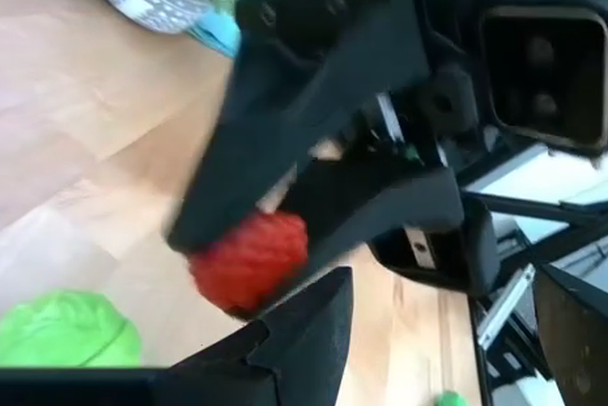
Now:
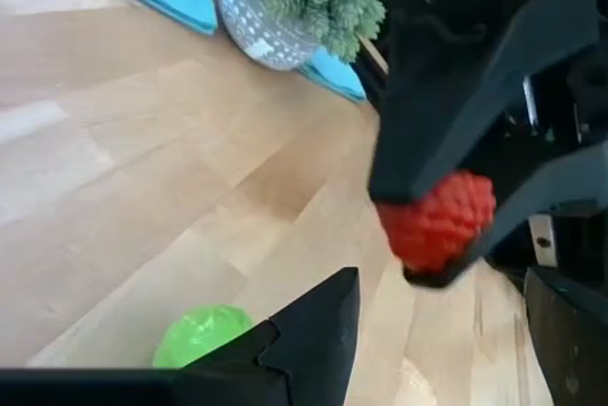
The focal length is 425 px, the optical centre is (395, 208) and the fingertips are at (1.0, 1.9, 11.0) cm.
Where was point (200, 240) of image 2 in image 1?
[57, 218]
